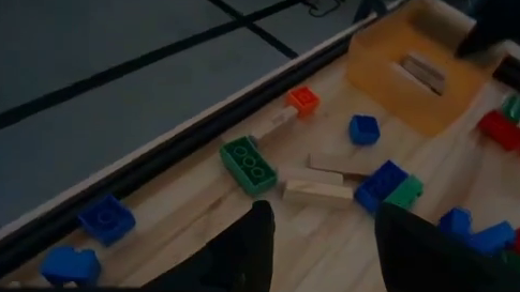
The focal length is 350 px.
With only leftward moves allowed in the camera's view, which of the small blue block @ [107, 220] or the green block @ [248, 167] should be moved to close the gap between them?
the green block
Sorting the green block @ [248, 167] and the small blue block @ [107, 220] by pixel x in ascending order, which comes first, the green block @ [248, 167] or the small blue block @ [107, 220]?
the small blue block
